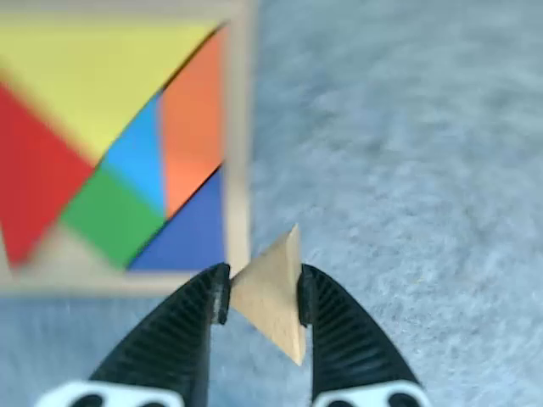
**If I'm looking through this camera, how far away is the spot at 188,179, in centimetres? Format: JSON**
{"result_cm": 16.2}

**Say the depth of the plain wooden triangle @ 271,292. Use centimetres. Format: JSON**
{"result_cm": 12.1}

**For this image, determine the depth of the spot at 215,367. Use centimetres. Format: JSON**
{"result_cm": 20.4}

**Tell me whether the spot at 111,214 is closer to the camera than the spot at 287,370. Format: JSON**
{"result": true}

